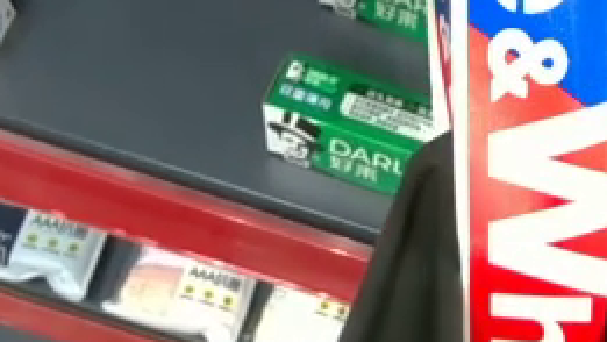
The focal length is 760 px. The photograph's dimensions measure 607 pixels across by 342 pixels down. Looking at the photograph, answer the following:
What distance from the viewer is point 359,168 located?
0.37 meters

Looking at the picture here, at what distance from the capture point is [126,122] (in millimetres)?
414

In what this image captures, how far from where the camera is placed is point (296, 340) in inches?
29.45

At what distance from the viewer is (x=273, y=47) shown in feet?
1.42

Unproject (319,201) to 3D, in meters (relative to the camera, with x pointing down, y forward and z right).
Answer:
(0.016, 0.389, 0.010)

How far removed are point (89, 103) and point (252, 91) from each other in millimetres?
82

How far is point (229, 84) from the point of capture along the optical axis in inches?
16.63

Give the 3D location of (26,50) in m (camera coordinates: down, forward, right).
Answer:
(-0.063, 0.435, -0.141)

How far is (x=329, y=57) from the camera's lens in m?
0.43

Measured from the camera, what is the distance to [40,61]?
1.416ft

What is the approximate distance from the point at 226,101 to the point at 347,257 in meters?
0.11

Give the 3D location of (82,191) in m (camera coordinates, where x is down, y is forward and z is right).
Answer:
(0.011, 0.413, -0.109)

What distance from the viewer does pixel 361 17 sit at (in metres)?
0.43

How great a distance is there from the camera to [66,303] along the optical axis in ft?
2.59
